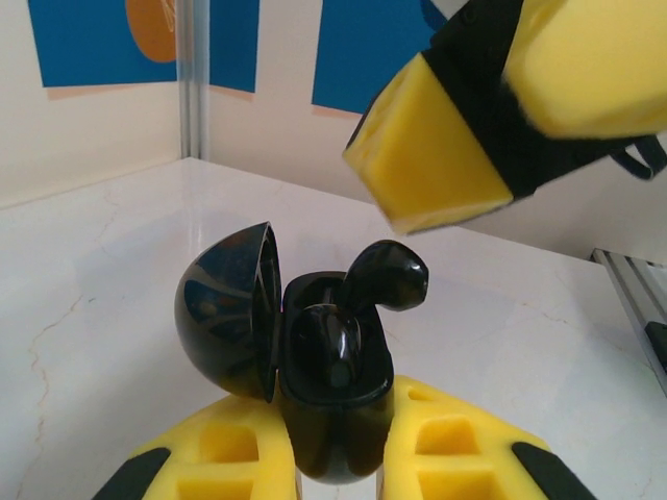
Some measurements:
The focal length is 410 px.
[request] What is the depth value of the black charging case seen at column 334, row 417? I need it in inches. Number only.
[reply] 2.6
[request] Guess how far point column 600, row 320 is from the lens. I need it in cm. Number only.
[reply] 43.6
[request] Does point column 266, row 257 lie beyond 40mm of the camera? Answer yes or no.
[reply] yes
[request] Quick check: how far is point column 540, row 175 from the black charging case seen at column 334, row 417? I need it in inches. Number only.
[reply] 4.8
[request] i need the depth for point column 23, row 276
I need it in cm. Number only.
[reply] 36.9
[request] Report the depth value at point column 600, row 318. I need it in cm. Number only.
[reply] 43.8
